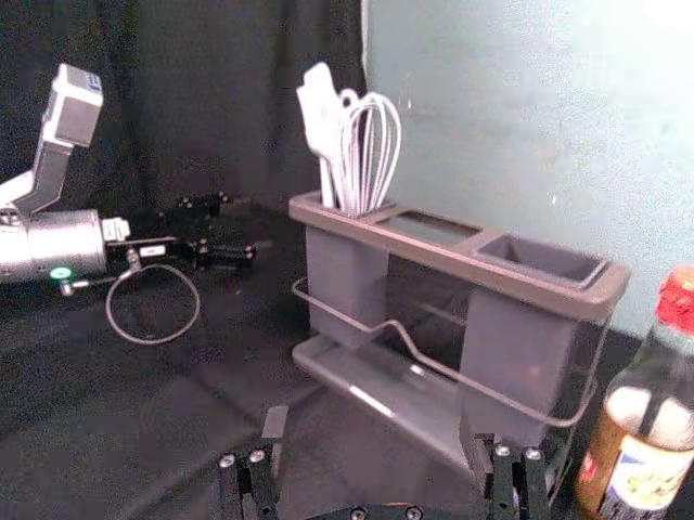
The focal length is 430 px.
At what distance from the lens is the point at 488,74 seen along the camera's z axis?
75.7cm

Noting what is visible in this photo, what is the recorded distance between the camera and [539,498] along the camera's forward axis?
118 millimetres

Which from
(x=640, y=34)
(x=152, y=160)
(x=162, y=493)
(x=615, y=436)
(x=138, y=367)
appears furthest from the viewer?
(x=152, y=160)

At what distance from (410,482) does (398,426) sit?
43mm

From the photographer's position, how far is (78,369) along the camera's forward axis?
40.2cm

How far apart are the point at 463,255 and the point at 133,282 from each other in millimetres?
443

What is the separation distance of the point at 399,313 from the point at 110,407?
30.3 centimetres

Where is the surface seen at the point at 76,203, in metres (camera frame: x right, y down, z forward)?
(-0.447, -0.096, 0.702)

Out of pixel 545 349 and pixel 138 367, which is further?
pixel 138 367

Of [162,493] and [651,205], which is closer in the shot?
[162,493]

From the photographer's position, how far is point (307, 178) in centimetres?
96.5

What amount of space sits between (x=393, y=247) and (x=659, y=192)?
0.578 m

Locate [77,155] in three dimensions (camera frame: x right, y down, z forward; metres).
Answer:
(-0.431, -0.169, 0.678)

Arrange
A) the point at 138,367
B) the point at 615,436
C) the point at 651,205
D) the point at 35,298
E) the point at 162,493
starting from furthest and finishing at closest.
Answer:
the point at 651,205 → the point at 35,298 → the point at 138,367 → the point at 162,493 → the point at 615,436

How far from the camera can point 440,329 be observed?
0.469 m

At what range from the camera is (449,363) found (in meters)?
0.417

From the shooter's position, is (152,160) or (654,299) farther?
(152,160)

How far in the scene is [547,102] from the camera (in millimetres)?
706

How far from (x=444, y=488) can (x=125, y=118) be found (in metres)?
0.728

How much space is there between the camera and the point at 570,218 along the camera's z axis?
740 millimetres

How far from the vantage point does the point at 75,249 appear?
14.00 inches

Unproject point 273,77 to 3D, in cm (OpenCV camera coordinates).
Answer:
(-14.4, -36.5, 84.4)

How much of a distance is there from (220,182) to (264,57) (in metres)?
0.255
